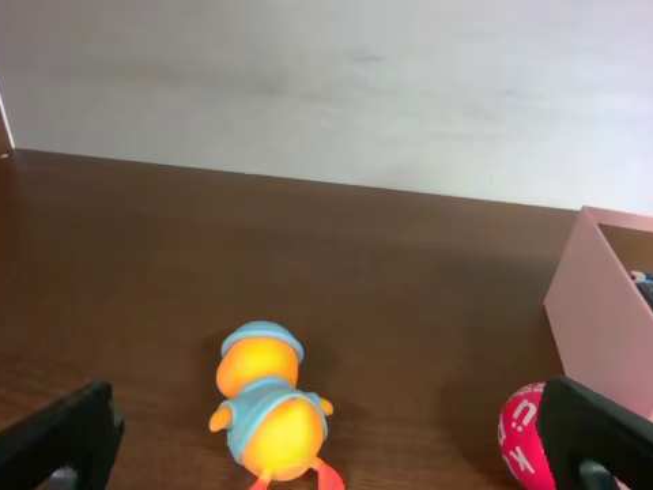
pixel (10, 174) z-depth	63.8 centimetres
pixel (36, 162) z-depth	68.4 centimetres
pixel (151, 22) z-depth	60.6 centimetres
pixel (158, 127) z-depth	67.8 centimetres
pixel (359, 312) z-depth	40.3 centimetres
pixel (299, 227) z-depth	53.8 centimetres
